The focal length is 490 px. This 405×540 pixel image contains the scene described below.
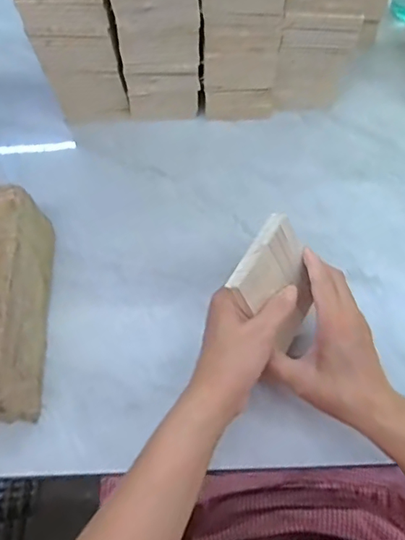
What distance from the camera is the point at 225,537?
1.633 ft

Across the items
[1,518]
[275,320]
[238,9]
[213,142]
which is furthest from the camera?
[1,518]

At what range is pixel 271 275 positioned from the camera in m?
0.434

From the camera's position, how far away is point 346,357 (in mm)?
423

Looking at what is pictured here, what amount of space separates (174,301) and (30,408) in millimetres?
170

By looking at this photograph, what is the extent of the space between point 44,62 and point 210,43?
19.1 cm

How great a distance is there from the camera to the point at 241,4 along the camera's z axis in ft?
1.564

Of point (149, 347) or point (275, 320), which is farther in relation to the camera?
point (149, 347)

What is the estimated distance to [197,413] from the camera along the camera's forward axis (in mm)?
403

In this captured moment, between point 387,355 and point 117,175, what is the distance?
0.379 meters

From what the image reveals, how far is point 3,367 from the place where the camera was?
0.436m

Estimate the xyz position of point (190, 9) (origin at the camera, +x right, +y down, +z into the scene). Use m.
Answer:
(-0.013, -0.274, 0.479)

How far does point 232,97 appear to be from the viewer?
61.1 cm

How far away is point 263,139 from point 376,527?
0.439 m

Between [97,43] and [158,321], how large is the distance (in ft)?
1.034

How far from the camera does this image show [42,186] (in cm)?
60.7

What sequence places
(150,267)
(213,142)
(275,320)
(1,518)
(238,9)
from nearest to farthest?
(275,320)
(238,9)
(150,267)
(213,142)
(1,518)

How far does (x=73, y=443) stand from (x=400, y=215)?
1.438ft

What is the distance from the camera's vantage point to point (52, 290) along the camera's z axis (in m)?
0.555

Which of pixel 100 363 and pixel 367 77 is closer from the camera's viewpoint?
pixel 100 363

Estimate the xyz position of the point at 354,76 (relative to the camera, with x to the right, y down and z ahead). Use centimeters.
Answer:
(22.0, -28.0, 65.8)

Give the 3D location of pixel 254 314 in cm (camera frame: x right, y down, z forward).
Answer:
(4.5, 3.6, 43.0)
